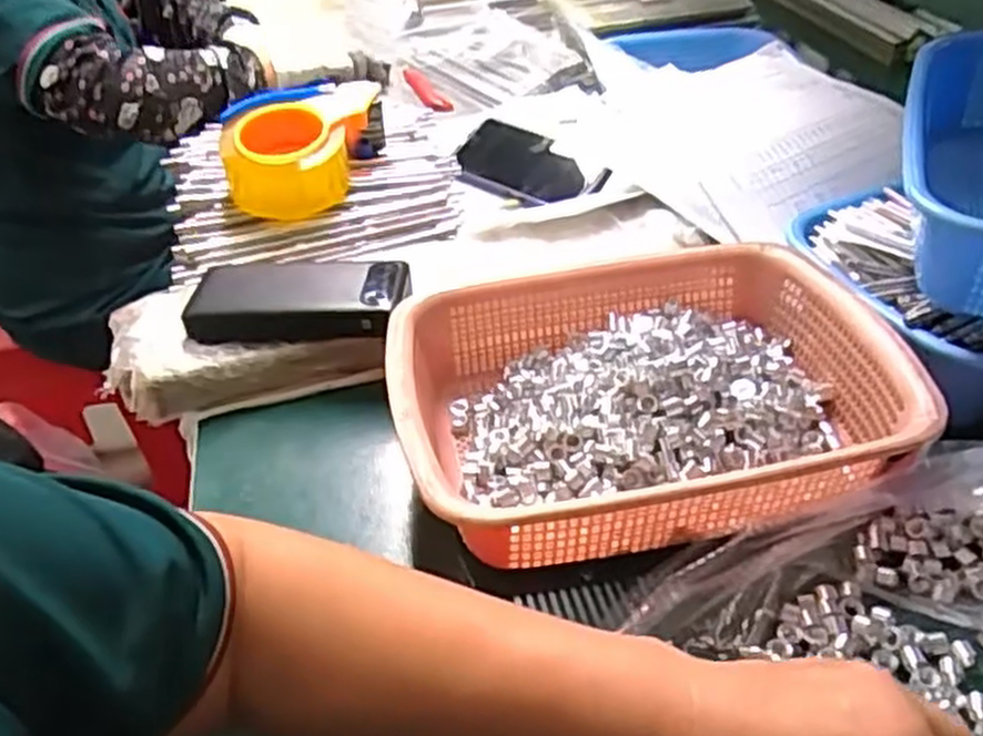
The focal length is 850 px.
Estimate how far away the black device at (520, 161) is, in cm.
81.9
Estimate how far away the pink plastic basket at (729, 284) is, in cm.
52.3
